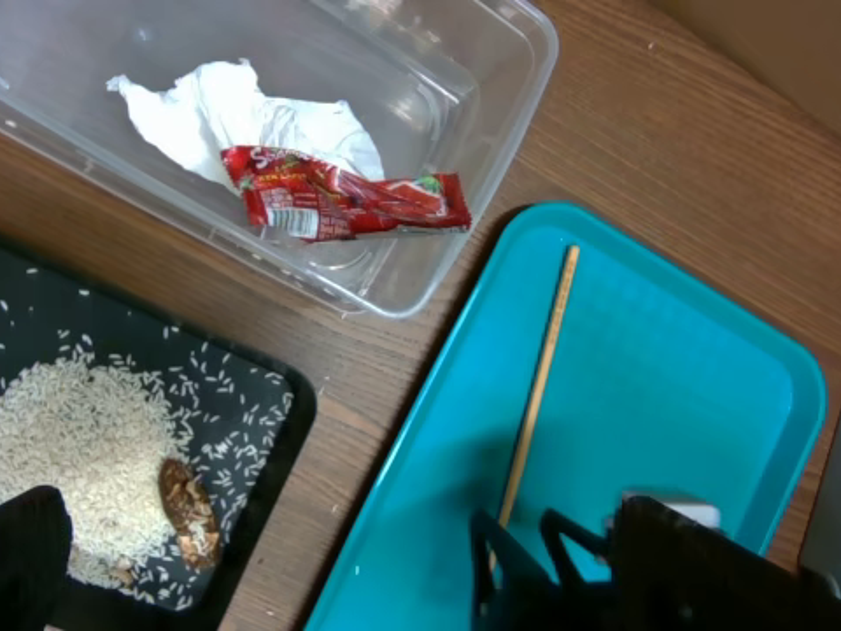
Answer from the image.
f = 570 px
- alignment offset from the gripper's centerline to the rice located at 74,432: 6.5 inches left, 5.6 inches down
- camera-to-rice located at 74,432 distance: 13.7 inches
